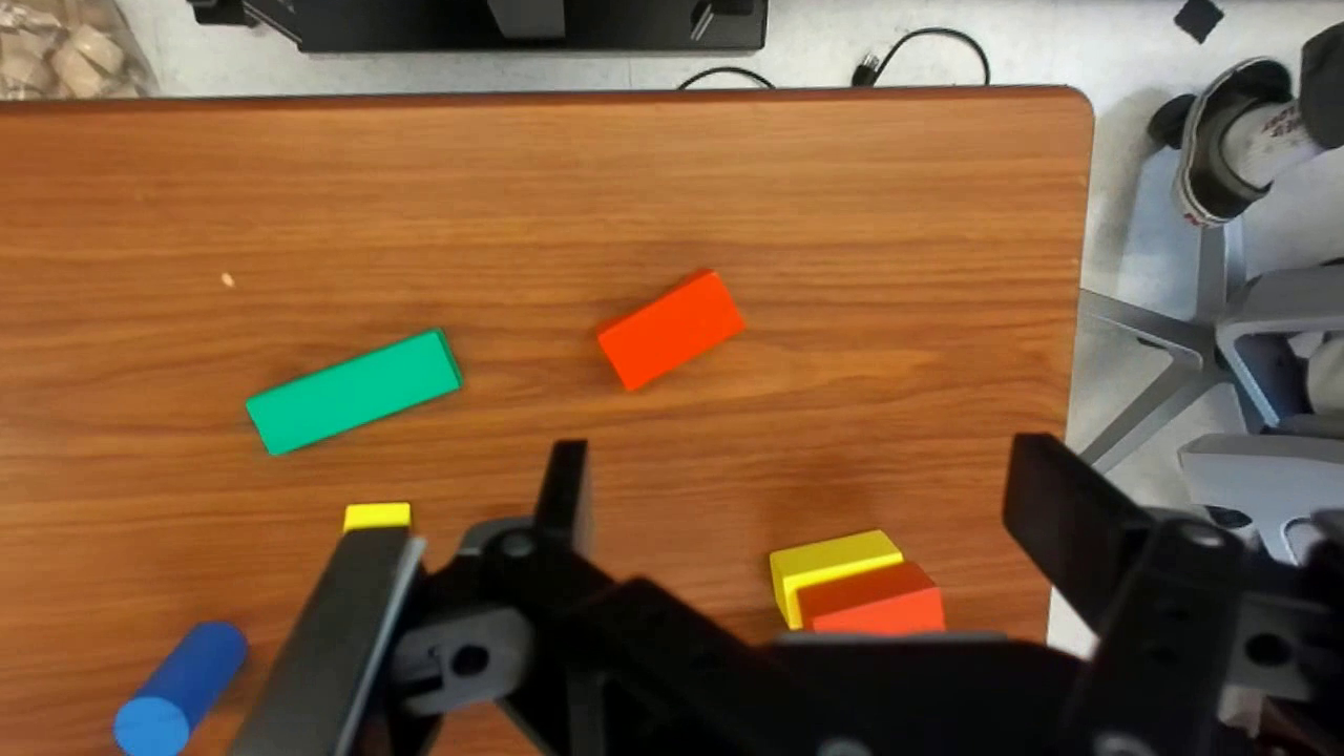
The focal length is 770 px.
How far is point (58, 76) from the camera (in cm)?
92.9
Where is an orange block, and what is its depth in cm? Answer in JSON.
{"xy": [669, 332], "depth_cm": 34.4}
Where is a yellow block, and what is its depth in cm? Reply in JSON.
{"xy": [827, 560], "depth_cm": 39.5}
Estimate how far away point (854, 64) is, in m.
1.132
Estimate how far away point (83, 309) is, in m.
0.346
